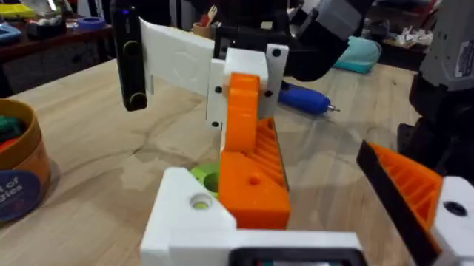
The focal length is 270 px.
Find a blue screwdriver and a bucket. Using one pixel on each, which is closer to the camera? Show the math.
Blue screwdriver: pixel (304, 97), depth: about 52.7 cm
Bucket: pixel (18, 184), depth: about 27.5 cm
Depths: 27.5 < 52.7
Answer: bucket
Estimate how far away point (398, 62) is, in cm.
151.1
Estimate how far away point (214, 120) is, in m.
0.217
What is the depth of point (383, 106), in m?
0.596
